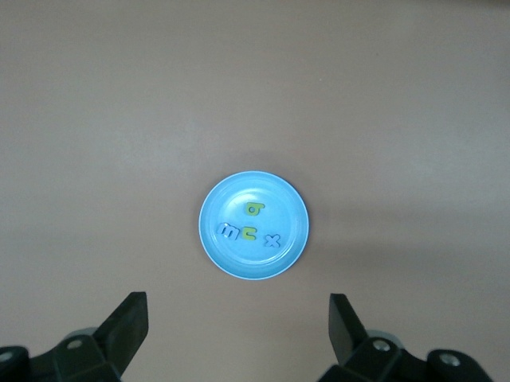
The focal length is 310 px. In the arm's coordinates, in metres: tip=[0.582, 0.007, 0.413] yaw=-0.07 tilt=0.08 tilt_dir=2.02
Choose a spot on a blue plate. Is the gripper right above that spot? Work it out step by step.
Blue plate: at (253, 215)
Where the gripper would land: (261, 223)
Offset right in the picture: about -0.014 m
Offset up in the picture: about 0.015 m
Picture right, in the arm's axes = (cos(yaw), sin(yaw)) = (cos(-0.07), sin(-0.07)) = (0.998, -0.070)
Picture up, in the arm's axes = (-sin(yaw), cos(yaw)) = (0.070, 0.998)
Move = offset right * picture right + offset up * picture up = -0.014 * (0.998, -0.070) + 0.015 * (0.070, 0.998) = (-0.013, 0.016) m
Target = tip + move = (0.582, 0.007) + (-0.013, 0.016) = (0.569, 0.023) m
Length of the move = sqrt((-0.013)^2 + 0.016^2) = 0.021 m
Lined up (within 0.02 m)? 0.021 >= 0.02, so no
